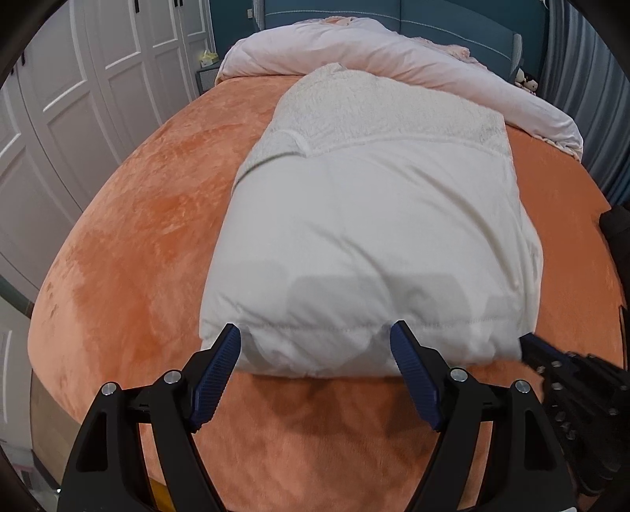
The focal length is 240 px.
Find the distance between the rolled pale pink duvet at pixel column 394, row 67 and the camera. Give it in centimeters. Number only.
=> 59.8
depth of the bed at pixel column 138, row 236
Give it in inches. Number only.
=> 10.3
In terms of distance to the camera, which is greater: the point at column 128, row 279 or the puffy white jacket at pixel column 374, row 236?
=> point at column 128, row 279
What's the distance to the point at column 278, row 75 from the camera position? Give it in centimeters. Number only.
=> 70.4
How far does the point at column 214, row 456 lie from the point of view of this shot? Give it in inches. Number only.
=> 5.5
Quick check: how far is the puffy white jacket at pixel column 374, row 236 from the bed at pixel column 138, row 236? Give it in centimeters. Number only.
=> 30.6
